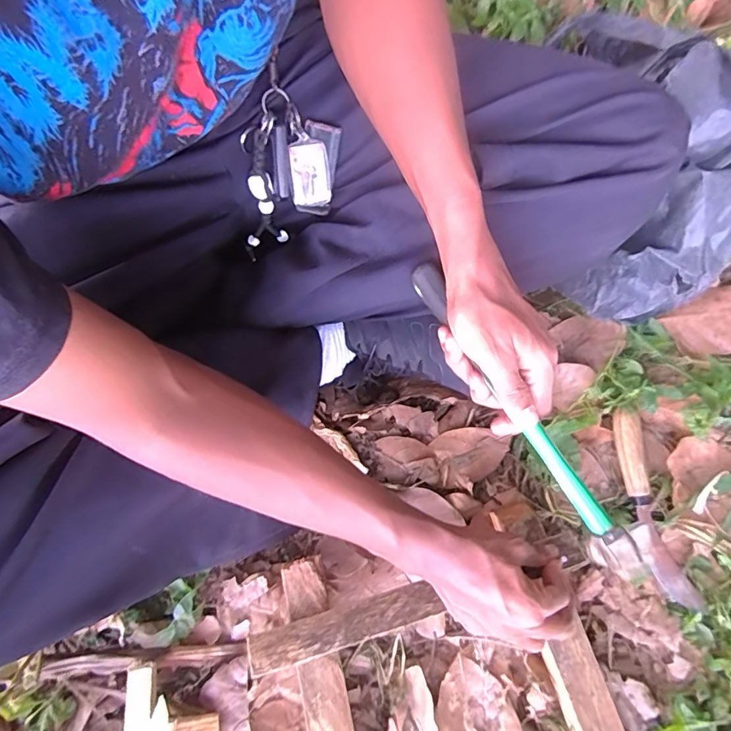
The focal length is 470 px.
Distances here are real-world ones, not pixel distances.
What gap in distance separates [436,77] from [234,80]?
0.138m

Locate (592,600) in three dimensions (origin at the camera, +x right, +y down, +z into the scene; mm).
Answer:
(218, 227, 447)

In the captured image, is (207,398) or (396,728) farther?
(396,728)

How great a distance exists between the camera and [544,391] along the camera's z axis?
1.105ft

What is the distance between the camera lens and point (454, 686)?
422 mm

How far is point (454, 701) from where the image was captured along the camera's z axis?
419 millimetres

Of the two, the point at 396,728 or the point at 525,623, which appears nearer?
the point at 525,623

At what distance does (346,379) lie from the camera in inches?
19.11

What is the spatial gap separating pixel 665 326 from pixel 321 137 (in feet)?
1.331

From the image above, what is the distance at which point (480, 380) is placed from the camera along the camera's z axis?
1.170 feet

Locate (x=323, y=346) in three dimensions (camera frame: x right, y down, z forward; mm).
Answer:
(-42, -18, 457)

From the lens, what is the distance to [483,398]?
36.4cm

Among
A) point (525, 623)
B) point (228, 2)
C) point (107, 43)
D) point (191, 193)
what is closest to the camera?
point (107, 43)

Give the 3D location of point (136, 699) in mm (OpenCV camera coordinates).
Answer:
(-189, 275, 383)

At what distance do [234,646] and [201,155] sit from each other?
43.8 cm

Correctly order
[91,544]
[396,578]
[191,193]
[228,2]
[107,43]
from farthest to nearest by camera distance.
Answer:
[396,578], [191,193], [91,544], [228,2], [107,43]

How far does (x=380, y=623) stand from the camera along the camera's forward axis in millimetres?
395

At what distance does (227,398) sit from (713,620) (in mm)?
486

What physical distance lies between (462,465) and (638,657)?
0.238 m

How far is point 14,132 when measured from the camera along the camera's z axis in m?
0.221

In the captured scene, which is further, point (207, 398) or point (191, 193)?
point (191, 193)

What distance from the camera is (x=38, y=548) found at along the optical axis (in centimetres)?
28.1

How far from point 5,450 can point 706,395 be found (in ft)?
1.865
